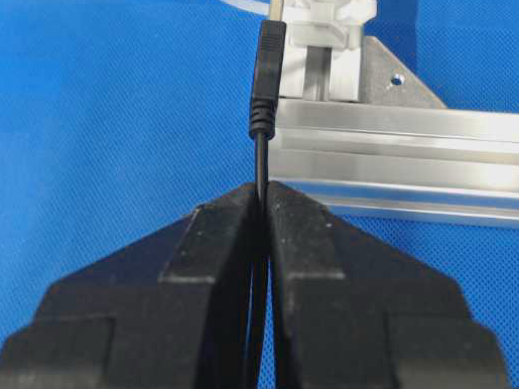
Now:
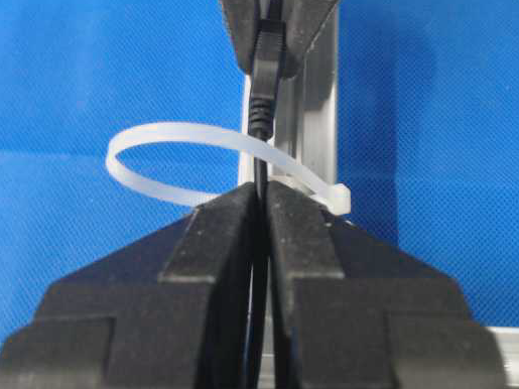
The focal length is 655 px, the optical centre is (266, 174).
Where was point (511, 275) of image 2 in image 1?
[516, 100]
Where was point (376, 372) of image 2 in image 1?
on the gripper
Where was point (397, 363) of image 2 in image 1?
on the gripper
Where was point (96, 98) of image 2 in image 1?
out of view
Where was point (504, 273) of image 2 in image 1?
[510, 98]
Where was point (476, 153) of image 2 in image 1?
[489, 4]
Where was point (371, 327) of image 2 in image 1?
on the gripper
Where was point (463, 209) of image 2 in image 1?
[475, 47]
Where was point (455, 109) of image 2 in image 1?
out of view
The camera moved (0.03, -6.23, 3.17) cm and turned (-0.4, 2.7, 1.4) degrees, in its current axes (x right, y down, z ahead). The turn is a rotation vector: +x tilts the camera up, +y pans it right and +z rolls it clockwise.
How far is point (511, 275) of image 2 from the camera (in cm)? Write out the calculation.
Match in image 1: (516, 100)
Lens distortion: small
Without the rotation = (516, 100) rotated by (0.4, -2.7, -1.4) degrees = (480, 91)
Parallax in y = 91 − 275 = -184 px
Pixels from centre = 91 − 174 = -83 px
Depth = (focal length × move down − pixels from centre × move ahead) / parallax = (655 × (-6.23) − (-83) × 3.17) / (-184) = (-4080.65 − (-263.11)) / (-184) = -3817.54 / (-184) = 20.7 cm
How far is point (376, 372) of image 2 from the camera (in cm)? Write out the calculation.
Match in image 1: it moves with the camera, so can't triangulate
Estimated depth ≈ 6.9 cm
